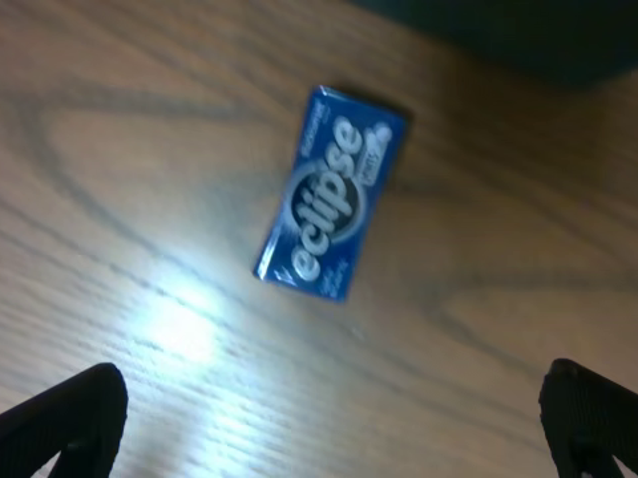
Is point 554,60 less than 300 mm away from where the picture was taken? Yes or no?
yes
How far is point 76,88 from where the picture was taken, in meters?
0.185 m.
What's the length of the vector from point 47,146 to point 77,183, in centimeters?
About 2.0 cm.
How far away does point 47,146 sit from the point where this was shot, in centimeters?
I'd say 18.8 cm.
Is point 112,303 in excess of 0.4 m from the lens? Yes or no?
no
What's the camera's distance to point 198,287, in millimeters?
The camera is 193 mm from point 198,287.
